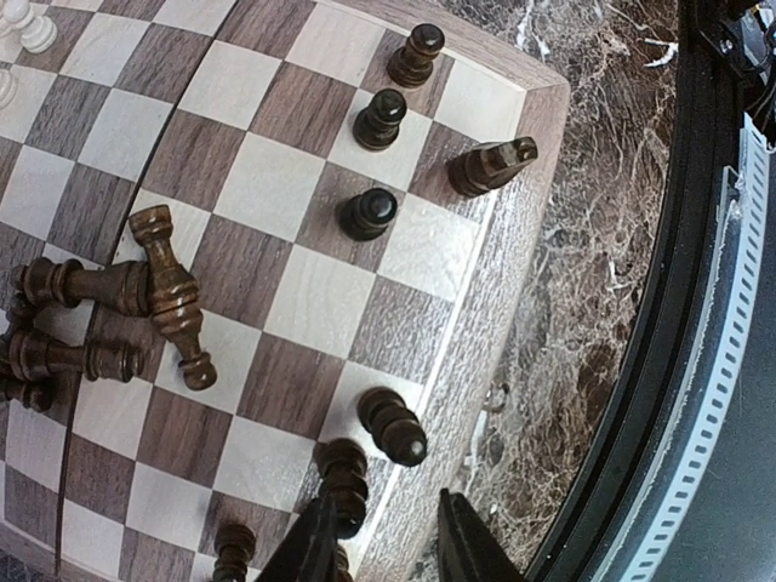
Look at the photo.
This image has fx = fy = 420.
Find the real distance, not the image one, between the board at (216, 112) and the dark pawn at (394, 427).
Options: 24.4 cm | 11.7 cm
11.7 cm
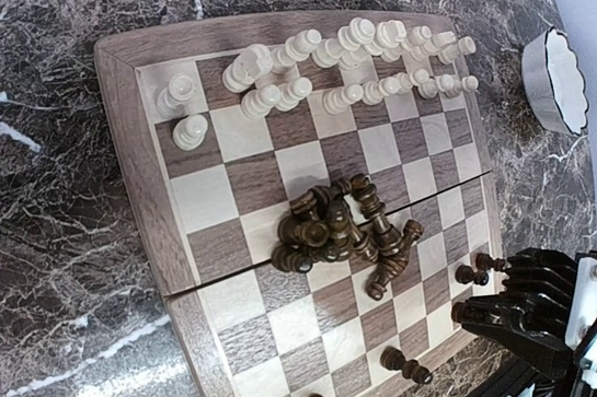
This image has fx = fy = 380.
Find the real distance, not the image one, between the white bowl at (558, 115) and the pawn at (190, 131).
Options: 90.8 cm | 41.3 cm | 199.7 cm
41.3 cm
